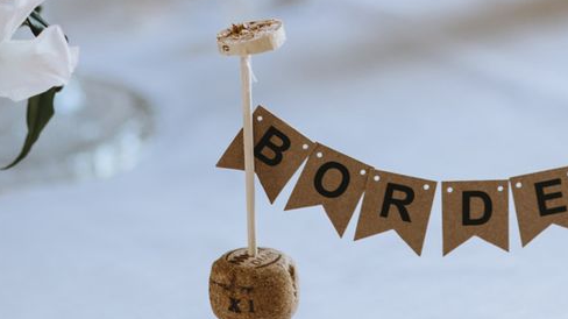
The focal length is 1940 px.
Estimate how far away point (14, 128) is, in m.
0.916
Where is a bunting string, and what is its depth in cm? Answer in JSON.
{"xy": [496, 199], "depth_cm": 64.7}
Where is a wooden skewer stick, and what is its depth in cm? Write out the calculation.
Pixel: (245, 49)
Endpoints: (249, 254), (251, 21)
Apparent size = √((251 - 249)² + (254 - 21)²) = 233 px
True size ≈ 7.6 cm
Distance from the camera = focal length × true size / apparent size = 1940 × 7.6 / 233 = 63.3 cm
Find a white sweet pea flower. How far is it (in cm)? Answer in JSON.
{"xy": [22, 55], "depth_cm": 62.1}
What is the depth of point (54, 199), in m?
0.846
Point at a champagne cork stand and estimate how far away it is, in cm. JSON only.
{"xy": [251, 268], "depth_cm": 64.6}
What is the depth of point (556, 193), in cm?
64.9
